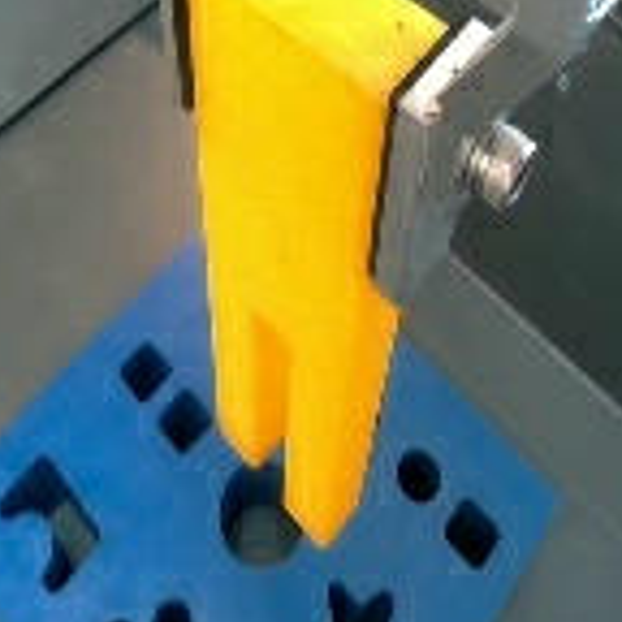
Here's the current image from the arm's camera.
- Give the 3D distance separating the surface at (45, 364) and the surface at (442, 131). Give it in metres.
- Approx. 0.364 metres.
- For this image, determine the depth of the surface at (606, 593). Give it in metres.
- Approx. 0.381 metres.
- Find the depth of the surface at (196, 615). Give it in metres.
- Approx. 0.312 metres.
